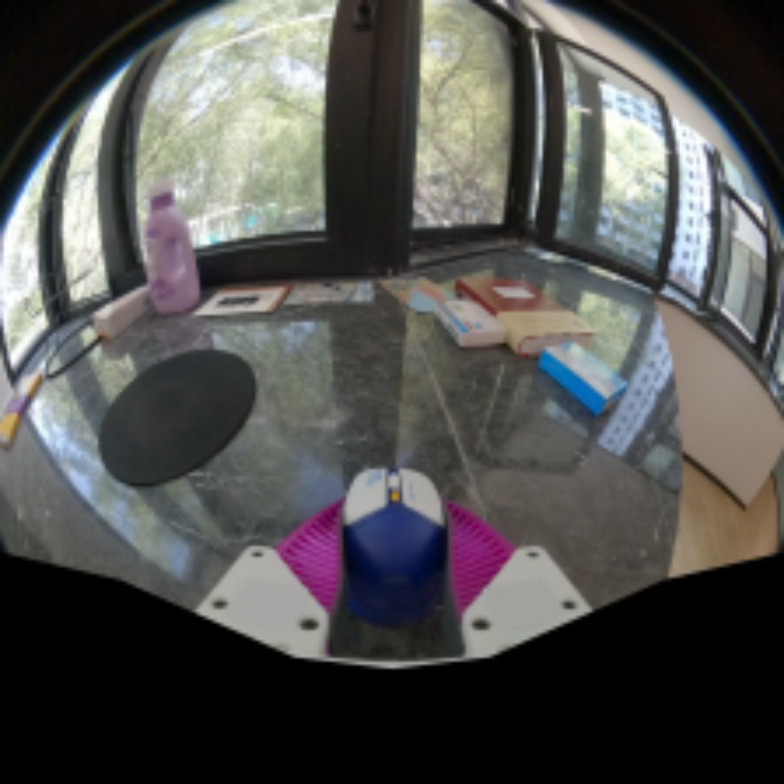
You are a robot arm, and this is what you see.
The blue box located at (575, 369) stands 26 millimeters high.
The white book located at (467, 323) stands 23 millimeters high.
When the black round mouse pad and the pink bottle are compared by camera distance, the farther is the pink bottle.
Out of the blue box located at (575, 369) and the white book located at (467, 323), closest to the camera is the blue box.
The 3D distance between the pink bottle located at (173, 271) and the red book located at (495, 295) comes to 567 millimeters.
